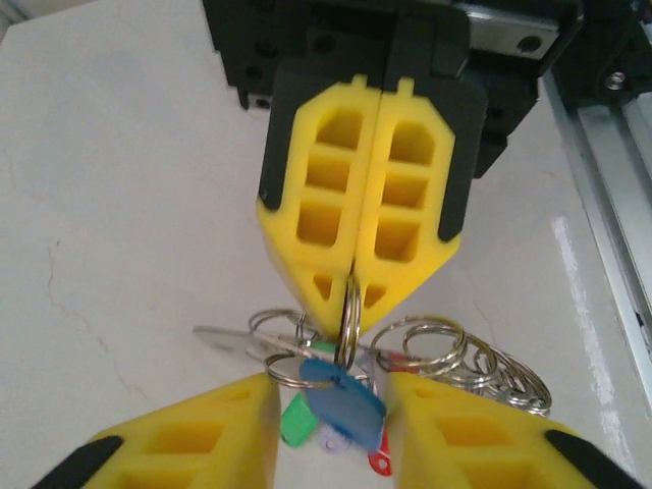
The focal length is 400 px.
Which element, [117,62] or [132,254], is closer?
[132,254]

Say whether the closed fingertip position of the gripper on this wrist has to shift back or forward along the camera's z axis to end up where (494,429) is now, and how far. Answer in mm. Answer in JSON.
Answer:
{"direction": "back", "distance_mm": 25}

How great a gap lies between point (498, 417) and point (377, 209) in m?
0.05

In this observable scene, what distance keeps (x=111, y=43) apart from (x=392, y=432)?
2.031 feet

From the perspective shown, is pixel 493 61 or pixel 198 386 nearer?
pixel 493 61

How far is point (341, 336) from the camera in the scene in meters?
0.10

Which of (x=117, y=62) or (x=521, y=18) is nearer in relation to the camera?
(x=521, y=18)

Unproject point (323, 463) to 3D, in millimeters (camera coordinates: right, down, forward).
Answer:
(-2, 144, 262)

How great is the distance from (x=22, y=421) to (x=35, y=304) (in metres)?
0.11

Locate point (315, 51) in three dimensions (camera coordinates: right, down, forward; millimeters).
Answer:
(-3, -49, 102)

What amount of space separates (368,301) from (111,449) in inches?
2.40

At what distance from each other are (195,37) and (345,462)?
1.608ft

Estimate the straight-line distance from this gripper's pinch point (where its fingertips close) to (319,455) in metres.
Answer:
0.20

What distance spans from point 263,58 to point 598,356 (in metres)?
0.26

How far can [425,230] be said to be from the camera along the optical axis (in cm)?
9.6

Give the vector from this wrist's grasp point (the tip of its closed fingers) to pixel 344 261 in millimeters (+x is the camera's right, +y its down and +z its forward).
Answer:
(3, -31, 2)

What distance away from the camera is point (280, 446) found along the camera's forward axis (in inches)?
10.71

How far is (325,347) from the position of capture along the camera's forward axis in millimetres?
100

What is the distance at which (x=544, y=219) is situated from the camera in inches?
11.37

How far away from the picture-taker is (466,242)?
29.6 cm

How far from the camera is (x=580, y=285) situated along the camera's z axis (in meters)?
0.27

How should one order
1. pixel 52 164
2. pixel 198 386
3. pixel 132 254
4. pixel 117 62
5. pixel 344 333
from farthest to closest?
pixel 117 62 > pixel 52 164 > pixel 132 254 > pixel 198 386 > pixel 344 333

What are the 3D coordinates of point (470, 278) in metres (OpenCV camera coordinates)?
(0.103, 0.025, 0.286)

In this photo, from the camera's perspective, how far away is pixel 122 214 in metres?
0.40

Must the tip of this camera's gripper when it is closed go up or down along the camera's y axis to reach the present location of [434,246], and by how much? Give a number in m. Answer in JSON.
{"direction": "up", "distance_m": 0.034}

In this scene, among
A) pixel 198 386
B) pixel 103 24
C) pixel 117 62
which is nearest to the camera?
pixel 198 386

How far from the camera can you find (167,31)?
1.670ft
